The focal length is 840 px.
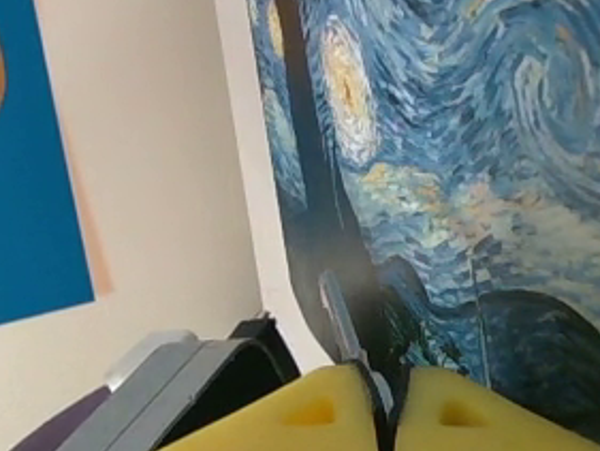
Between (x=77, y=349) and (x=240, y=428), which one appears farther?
(x=77, y=349)

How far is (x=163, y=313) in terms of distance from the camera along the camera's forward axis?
2.471ft

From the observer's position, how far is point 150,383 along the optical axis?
0.521ft

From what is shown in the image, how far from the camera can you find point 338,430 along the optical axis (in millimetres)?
79

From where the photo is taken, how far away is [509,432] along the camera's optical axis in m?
0.077

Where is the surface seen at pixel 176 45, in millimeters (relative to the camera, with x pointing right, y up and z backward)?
(-102, 149, -696)

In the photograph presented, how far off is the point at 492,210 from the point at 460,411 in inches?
0.99

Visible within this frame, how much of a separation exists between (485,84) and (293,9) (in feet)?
0.211

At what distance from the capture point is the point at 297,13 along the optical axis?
148 mm

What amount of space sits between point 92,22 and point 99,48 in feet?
0.069

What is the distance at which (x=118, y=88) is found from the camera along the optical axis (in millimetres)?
695

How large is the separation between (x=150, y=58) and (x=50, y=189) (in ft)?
0.435

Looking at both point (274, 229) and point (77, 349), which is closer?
point (274, 229)

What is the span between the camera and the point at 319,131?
150 millimetres

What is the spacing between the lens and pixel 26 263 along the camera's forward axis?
714 mm

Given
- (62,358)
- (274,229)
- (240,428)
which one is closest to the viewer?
(240,428)

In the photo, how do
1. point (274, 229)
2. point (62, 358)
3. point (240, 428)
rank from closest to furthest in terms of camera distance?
point (240, 428) < point (274, 229) < point (62, 358)

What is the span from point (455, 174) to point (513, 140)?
0.59 inches

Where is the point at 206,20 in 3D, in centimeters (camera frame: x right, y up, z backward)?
(-7.8, 17.1, -69.6)

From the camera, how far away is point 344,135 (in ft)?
0.455

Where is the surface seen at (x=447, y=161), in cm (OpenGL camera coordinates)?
(1.9, 0.8, -10.6)

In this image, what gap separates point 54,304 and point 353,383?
2.218ft
